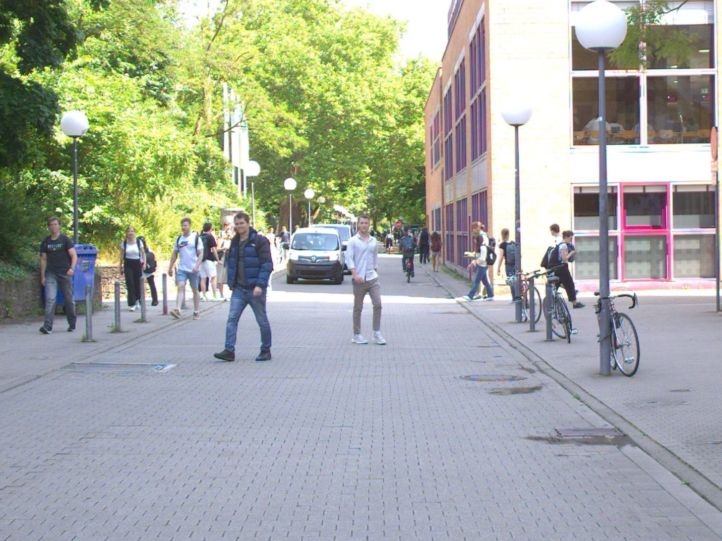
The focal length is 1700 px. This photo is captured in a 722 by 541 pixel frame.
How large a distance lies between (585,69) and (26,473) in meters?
33.1

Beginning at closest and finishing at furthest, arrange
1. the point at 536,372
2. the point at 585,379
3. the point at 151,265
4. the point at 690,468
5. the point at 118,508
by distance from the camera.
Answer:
the point at 118,508
the point at 690,468
the point at 585,379
the point at 536,372
the point at 151,265

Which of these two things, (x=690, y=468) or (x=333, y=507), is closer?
(x=333, y=507)

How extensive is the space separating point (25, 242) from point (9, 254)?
538 millimetres

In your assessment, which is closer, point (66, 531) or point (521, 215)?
point (66, 531)

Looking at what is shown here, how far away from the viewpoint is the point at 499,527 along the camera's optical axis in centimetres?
903

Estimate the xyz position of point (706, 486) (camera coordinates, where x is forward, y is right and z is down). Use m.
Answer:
(10.28, 2.10, 1.31)

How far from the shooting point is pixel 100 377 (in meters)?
18.5

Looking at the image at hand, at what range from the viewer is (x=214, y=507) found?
378 inches

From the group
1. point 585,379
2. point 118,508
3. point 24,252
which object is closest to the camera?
point 118,508

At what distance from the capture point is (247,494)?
10153 mm

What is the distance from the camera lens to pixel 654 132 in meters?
42.7

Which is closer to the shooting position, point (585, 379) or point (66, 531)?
point (66, 531)

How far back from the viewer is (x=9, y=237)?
31652 millimetres

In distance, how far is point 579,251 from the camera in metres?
34.8

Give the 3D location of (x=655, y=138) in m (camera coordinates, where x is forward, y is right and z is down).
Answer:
(42.74, 7.44, -3.32)

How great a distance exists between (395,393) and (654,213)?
27.2 meters

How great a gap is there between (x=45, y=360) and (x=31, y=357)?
0.59 meters

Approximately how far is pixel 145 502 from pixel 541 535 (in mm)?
2471

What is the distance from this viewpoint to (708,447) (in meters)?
12.0

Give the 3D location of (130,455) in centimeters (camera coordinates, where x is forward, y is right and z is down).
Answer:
(1199, -162, 129)

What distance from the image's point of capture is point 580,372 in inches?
739

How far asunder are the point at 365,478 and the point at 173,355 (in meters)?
11.6
